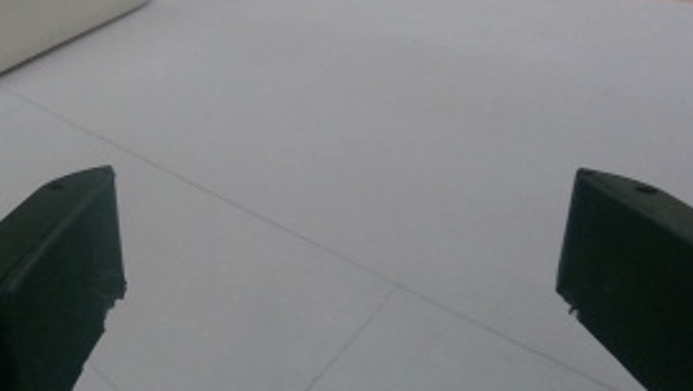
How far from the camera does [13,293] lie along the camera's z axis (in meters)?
0.06

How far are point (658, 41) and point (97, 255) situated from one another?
1.151ft

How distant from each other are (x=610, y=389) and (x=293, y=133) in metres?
0.19

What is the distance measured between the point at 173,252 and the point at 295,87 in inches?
5.80

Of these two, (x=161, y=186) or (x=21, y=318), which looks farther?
(x=161, y=186)

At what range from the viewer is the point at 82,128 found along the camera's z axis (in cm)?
33.1

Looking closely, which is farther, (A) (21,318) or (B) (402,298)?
(B) (402,298)

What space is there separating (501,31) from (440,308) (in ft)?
0.77

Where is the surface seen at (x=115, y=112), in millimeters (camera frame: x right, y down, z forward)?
(-150, -53, 342)

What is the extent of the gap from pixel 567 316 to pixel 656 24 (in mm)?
245

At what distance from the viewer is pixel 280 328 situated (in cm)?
20.2

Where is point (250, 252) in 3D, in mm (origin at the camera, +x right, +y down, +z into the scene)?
(-42, 24, 235)

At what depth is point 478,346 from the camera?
0.19m

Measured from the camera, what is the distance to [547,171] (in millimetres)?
258

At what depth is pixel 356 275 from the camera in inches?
8.65

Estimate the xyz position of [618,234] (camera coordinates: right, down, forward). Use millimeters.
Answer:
(41, 6, 89)

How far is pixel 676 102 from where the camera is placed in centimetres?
28.9

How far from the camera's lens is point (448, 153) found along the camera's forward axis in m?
0.28

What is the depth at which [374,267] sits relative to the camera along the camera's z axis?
222mm

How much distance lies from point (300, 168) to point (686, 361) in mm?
212

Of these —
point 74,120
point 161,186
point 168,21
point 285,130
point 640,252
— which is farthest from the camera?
point 168,21

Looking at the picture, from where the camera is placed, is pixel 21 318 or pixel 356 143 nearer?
pixel 21 318

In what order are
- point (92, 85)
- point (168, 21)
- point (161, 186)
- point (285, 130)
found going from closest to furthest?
point (161, 186)
point (285, 130)
point (92, 85)
point (168, 21)
